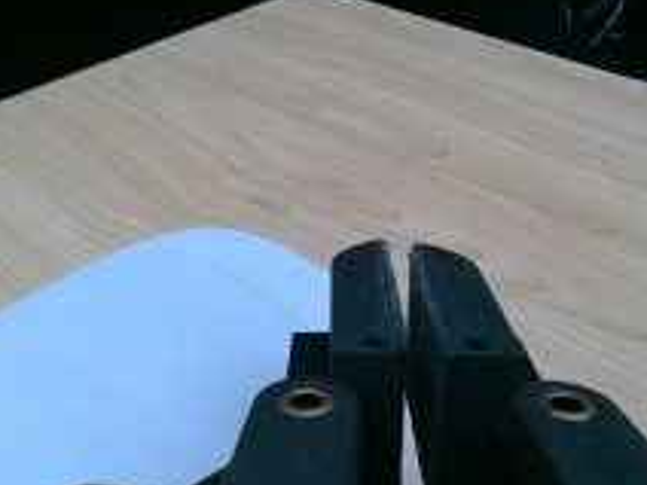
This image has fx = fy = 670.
In camera coordinates, the surface at (352,419) has a depth of 6.7 centimetres.
The direct distance between the surface at (187,50) and the surface at (346,321) works out to 48.0 centimetres.
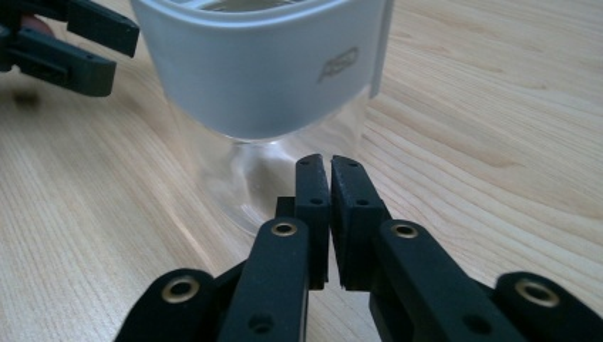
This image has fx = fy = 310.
In camera coordinates, the surface at (467,250) has a depth of 14.8 centimetres.
The direct distance between the surface at (403,130) and the surface at (575,166) works out to 10.1 centimetres.
